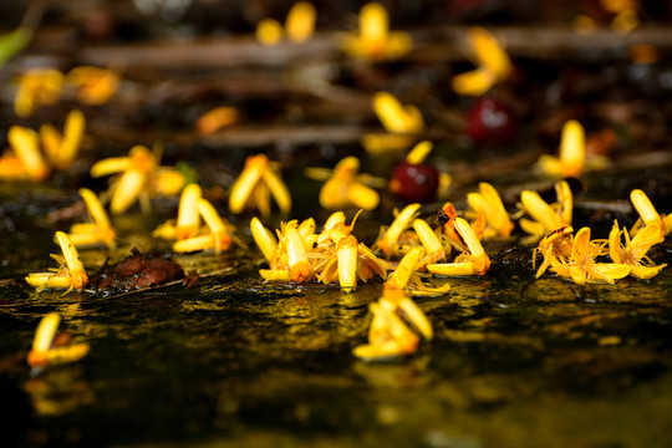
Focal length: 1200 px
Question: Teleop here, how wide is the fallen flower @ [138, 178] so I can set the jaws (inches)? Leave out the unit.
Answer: 0.7

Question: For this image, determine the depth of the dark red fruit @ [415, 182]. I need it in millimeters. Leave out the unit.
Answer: 219

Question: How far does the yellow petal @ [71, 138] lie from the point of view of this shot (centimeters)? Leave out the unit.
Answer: 26.3

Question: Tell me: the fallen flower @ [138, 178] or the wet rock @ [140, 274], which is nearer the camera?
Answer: wet rock

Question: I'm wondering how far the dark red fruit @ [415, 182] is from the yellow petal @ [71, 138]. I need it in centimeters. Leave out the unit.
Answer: 8.5

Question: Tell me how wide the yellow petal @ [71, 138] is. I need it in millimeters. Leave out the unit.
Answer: 4

